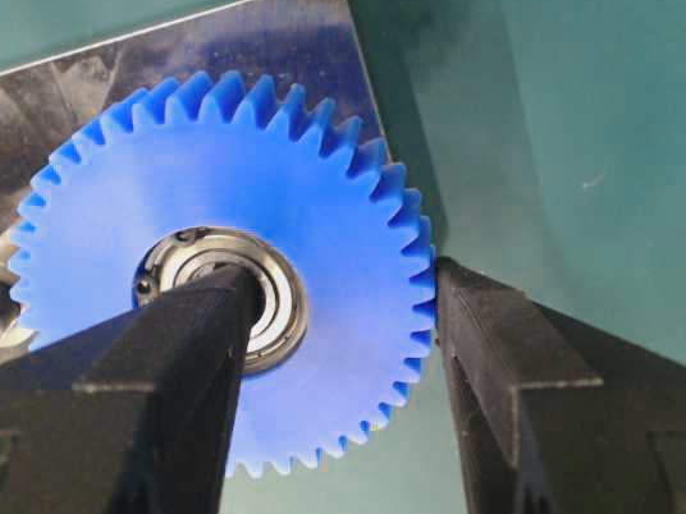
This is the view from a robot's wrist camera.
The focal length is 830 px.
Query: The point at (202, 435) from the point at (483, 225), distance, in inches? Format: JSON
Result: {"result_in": 5.7}
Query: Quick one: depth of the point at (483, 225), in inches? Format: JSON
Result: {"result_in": 9.7}
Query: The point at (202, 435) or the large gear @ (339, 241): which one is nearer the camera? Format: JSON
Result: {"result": "point at (202, 435)"}
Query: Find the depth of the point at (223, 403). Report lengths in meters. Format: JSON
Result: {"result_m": 0.132}
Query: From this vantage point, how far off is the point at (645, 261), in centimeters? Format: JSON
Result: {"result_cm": 25.3}
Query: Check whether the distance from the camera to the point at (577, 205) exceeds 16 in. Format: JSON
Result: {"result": false}
